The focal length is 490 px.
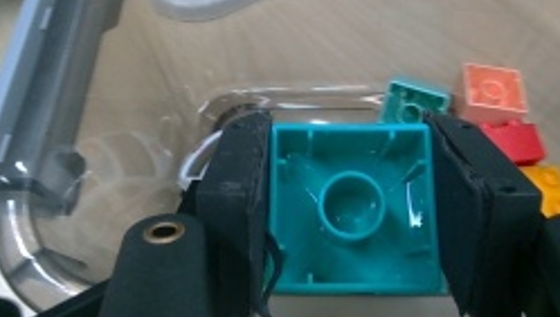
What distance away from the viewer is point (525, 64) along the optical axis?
0.276 metres

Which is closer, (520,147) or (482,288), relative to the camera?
(482,288)

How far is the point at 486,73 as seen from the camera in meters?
0.266

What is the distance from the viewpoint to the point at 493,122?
250 mm

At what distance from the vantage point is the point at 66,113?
0.501 feet

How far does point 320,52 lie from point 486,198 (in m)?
0.241

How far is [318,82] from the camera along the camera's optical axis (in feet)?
0.959

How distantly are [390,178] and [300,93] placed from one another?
0.198 meters

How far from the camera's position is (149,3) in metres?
0.213

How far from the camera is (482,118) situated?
25.5 cm

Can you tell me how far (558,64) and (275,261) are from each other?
231 millimetres

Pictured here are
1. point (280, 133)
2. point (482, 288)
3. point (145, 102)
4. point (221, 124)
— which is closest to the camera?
point (482, 288)

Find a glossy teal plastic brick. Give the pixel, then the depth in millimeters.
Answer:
(354, 212), 94 millimeters

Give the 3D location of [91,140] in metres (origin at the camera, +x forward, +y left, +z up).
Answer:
(0.170, 0.064, 0.006)

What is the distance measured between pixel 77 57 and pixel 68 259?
0.215 ft

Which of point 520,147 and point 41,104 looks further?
point 520,147

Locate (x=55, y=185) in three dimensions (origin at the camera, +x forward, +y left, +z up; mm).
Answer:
(143, 63, -7)

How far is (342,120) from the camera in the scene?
279mm
